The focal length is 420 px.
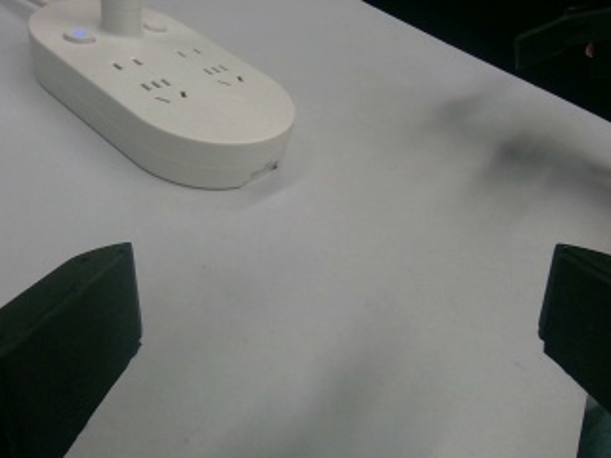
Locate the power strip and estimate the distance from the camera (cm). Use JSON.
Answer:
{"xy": [165, 94], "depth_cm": 21.7}

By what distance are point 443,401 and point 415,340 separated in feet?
0.092

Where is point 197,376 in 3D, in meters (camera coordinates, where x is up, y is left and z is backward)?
(-0.053, 0.039, -0.148)

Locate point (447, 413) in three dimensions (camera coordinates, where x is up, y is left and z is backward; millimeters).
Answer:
(-73, -57, -165)

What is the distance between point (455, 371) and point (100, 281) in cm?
15.7

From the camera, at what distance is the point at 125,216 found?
190 mm

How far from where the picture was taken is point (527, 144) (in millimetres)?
381

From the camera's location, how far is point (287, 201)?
23.0 cm

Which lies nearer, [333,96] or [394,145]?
[394,145]

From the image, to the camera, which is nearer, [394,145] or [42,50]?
[42,50]

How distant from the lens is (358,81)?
0.376 m

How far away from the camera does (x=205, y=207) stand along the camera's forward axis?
0.687ft

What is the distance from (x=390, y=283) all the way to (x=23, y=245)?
0.163 meters

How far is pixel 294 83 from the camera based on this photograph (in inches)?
13.35

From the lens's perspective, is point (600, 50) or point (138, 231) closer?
point (138, 231)

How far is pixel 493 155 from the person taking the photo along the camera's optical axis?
0.345 m

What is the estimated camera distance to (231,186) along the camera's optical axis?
0.221 metres

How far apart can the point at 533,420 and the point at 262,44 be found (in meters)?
0.346
